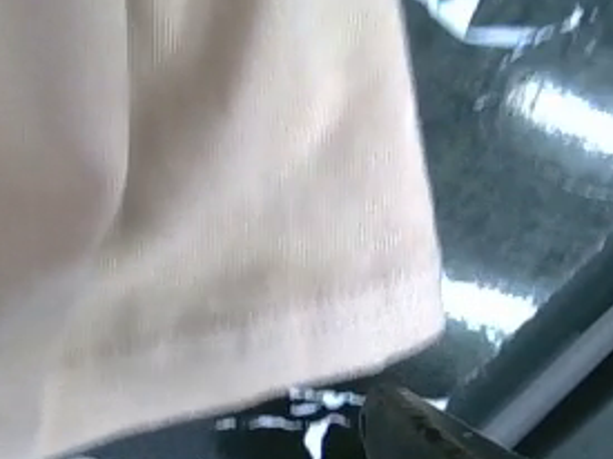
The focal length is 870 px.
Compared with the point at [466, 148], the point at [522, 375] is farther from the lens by 54 mm.
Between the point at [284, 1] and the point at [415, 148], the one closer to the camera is the point at [284, 1].
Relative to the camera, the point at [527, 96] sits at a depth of 175 mm.
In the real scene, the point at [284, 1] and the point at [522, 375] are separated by 133 mm, point to point.
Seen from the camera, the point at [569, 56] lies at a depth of 171 mm.
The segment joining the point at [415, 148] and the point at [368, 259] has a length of 23 mm.
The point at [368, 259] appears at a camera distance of 173 mm.
